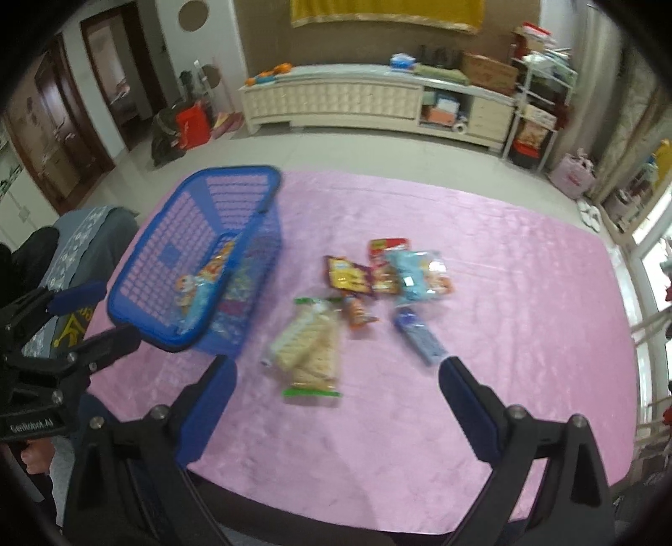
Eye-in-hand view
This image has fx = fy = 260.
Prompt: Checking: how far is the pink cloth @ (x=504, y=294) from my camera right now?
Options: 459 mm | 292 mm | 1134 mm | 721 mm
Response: 292 mm

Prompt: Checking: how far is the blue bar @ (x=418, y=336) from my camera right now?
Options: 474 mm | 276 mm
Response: 276 mm

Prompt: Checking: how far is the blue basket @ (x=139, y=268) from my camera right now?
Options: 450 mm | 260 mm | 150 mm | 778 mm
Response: 260 mm

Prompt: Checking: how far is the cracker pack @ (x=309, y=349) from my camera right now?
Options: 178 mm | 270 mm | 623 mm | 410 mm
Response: 270 mm

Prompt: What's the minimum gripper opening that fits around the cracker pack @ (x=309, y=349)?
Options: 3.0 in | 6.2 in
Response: 3.0 in

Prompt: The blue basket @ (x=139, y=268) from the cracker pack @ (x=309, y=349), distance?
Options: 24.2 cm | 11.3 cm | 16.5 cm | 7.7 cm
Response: 24.2 cm

